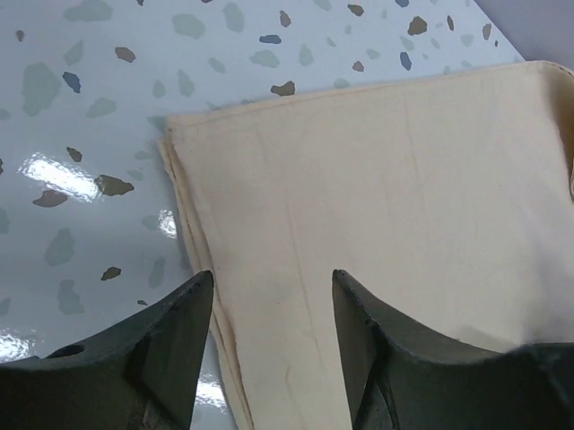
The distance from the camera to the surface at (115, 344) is 7.7 centimetres.
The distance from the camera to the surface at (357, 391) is 10.1 centimetres.
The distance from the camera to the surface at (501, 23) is 35.3 centimetres.
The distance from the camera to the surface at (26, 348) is 16.9 centimetres.
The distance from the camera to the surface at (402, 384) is 6.3 centimetres.
